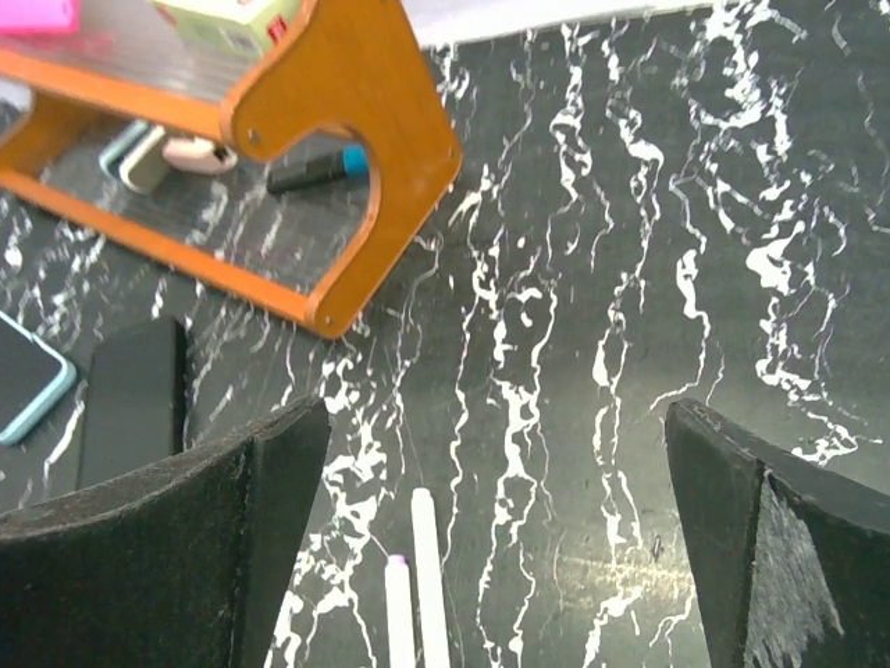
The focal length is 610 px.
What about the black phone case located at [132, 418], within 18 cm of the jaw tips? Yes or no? No.
